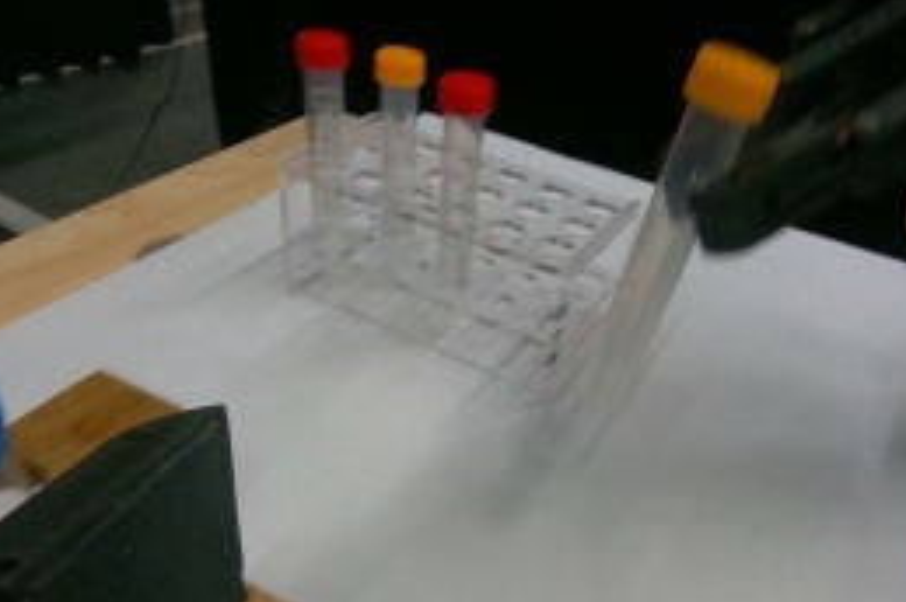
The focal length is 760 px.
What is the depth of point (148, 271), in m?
0.40
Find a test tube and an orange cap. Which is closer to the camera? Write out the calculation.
Test tube: pixel (466, 89), depth ≈ 29.5 cm
Orange cap: pixel (732, 75), depth ≈ 18.2 cm
Comparison: 18.2 < 29.5
Answer: orange cap
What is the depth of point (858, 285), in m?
0.48
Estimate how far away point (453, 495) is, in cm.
30.5
